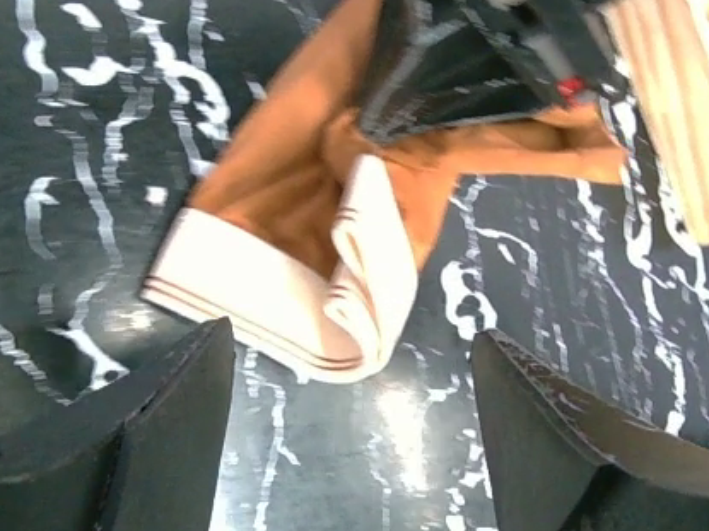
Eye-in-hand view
Prompt: Along the viewing direction, how far away is the point at (527, 128)?
Response: 0.255 metres.

Prompt: Along the viewing direction, how far away is the point at (369, 285)?
Response: 0.214 metres.

Prompt: Along the viewing direction, how far away is the point at (137, 52)?
Response: 0.243 metres.

Prompt: Along the viewing direction, how far away is the point at (33, 70)?
Response: 0.226 metres.

